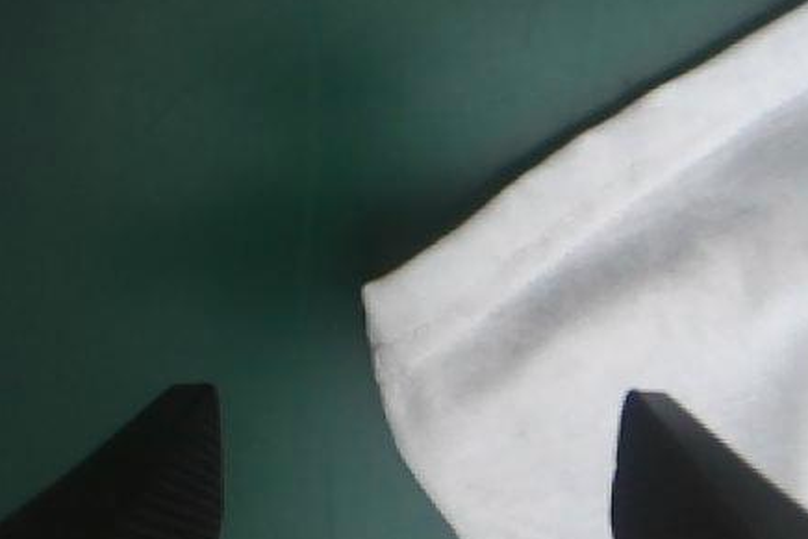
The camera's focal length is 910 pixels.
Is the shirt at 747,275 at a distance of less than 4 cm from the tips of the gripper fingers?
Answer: no
